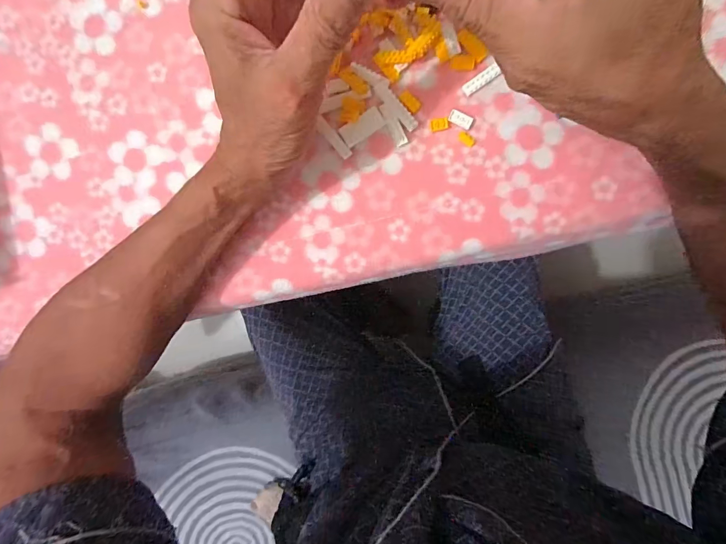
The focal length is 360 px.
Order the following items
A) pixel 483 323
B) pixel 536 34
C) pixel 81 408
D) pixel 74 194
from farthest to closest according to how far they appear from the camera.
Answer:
pixel 483 323, pixel 74 194, pixel 81 408, pixel 536 34

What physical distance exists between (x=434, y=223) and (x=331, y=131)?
101mm

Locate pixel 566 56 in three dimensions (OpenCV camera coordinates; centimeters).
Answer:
(8.2, -8.7, 14.6)

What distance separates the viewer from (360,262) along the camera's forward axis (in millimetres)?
272

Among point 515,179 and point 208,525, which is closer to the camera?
point 515,179

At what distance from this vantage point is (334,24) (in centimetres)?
15.4

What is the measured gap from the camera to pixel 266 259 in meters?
0.276

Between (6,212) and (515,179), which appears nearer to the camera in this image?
(515,179)

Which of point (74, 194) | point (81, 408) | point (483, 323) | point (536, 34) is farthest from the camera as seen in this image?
point (483, 323)

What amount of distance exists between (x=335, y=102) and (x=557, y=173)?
16.6 centimetres

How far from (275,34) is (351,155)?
10.4 centimetres

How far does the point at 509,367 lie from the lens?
47.1 cm

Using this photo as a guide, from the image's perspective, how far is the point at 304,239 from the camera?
273 millimetres

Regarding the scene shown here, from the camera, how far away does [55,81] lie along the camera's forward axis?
0.286m

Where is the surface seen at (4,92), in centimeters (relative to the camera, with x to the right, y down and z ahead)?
(-28.4, -14.2, 28.8)

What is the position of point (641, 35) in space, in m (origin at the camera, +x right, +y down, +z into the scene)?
(0.103, -0.087, 0.134)

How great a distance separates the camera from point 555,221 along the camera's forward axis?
0.853 ft

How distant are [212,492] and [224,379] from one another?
0.196 metres

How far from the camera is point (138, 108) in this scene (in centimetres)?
28.2

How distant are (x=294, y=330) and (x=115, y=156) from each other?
0.996 ft

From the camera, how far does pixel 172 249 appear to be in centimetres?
22.5

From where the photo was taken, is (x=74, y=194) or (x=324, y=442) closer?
(x=74, y=194)

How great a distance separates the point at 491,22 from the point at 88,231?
311 mm
